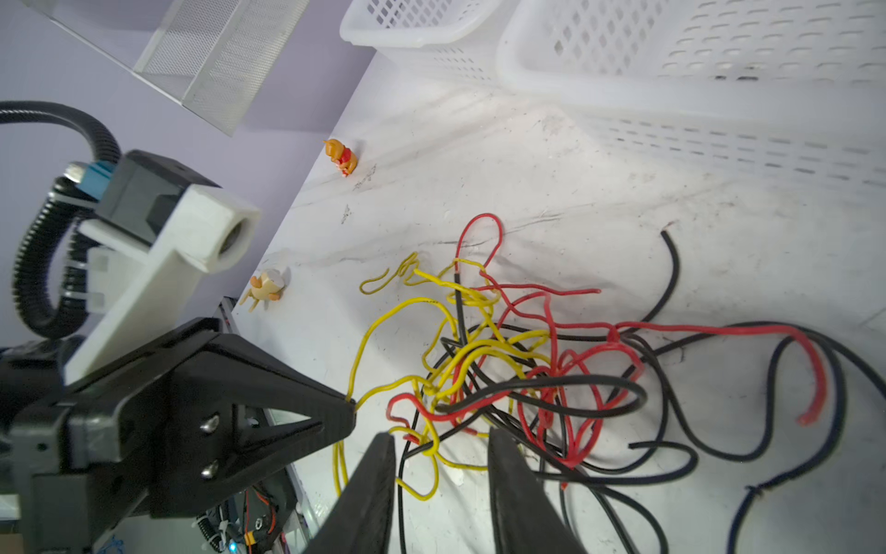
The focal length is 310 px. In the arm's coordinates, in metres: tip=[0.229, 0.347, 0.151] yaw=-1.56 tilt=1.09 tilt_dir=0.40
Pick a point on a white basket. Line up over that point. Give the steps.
White basket: pixel (666, 100)
Going straight down, the gripper lands at: (560, 444)
Offset right in the picture ≈ 0.091 m
Offset up in the picture ≈ 0.107 m
Picture right, in the arm's axes = (cos(yaw), sin(yaw)) = (cos(-1.56), sin(-1.56)) = (0.011, -1.000)
Picture up, in the arm's axes = (-sin(yaw), cos(yaw)) = (1.000, 0.011)
Move = offset right × picture right + offset up × picture up = 0.091 × (0.011, -1.000) + 0.107 × (1.000, 0.011) = (0.108, -0.090) m
Goal = tip + move = (0.229, 0.347) + (0.108, -0.090) = (0.337, 0.257) m
Length of the move = √(0.108² + (-0.090)²) = 0.141 m
Lined up already (within 0.02 m)? 0.141 ≥ 0.02, so no
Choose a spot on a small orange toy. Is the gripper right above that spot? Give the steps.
Small orange toy: pixel (339, 153)
Going straight down, the gripper lands at: (560, 444)
Offset right in the picture ≈ -0.225 m
Offset up in the picture ≈ 0.338 m
Picture right, in the arm's axes = (cos(yaw), sin(yaw)) = (cos(-1.56), sin(-1.56)) = (0.011, -1.000)
Picture up, in the arm's axes = (-sin(yaw), cos(yaw)) = (1.000, 0.011)
Move = offset right × picture right + offset up × picture up = -0.225 × (0.011, -1.000) + 0.338 × (1.000, 0.011) = (0.336, 0.229) m
Goal = tip + move = (0.229, 0.347) + (0.336, 0.229) = (0.565, 0.576) m
Length of the move = √(0.336² + 0.229²) = 0.407 m
Lined up (within 0.02 m)? 0.407 ≥ 0.02, so no
